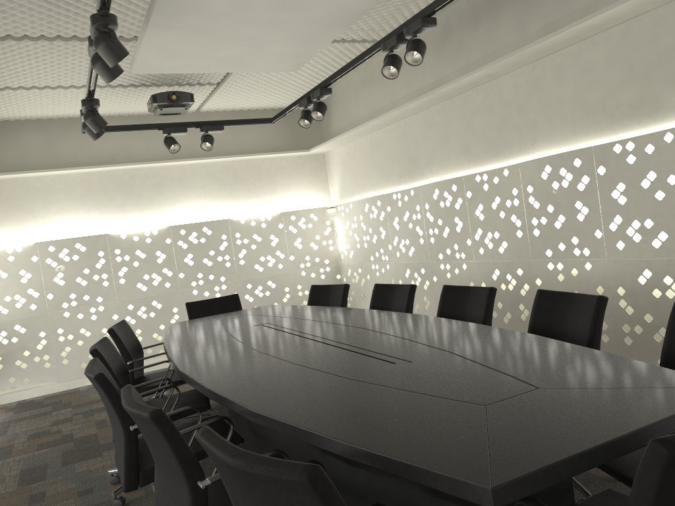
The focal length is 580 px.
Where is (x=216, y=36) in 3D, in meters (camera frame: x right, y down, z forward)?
(-0.59, -1.05, 2.84)

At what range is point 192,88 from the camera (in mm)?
4963

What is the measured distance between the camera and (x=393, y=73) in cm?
302

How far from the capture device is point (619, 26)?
315 cm

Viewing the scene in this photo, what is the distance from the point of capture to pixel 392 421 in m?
1.44

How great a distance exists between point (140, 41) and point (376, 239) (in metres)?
3.35

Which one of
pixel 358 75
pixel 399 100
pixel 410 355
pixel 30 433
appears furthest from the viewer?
pixel 358 75

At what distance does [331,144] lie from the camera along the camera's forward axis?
6.07 metres

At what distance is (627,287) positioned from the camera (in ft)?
10.7

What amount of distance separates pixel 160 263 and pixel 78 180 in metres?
1.10

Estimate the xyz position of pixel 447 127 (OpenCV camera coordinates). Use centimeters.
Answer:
(86, -99, 461)

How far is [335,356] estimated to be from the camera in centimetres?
227

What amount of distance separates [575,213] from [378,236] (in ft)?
7.98

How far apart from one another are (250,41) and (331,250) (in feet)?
12.7

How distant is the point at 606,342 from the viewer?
3438 millimetres

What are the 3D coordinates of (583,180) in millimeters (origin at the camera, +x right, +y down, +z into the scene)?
(1474, -437, 3508)

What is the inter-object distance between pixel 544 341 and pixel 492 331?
30 centimetres

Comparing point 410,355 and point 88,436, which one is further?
point 88,436

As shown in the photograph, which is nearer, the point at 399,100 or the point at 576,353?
the point at 576,353

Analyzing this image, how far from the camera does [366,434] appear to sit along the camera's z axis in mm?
1377

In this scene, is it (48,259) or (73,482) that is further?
(48,259)

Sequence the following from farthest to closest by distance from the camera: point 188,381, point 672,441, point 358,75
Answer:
point 358,75, point 188,381, point 672,441

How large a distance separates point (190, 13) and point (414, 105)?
244 cm
